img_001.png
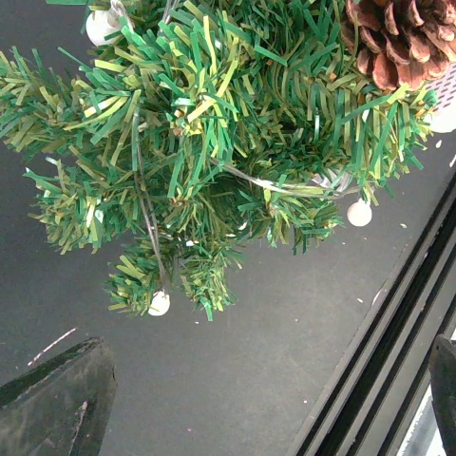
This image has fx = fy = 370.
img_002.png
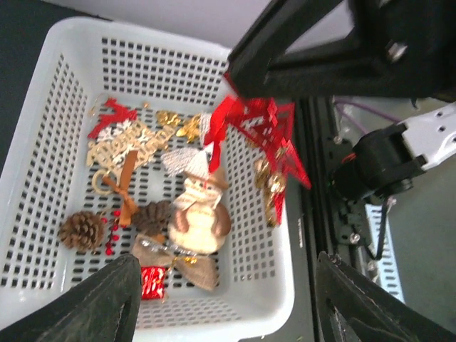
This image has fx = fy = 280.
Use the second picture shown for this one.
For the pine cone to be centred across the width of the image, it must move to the right.
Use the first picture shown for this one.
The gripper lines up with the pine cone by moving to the right.
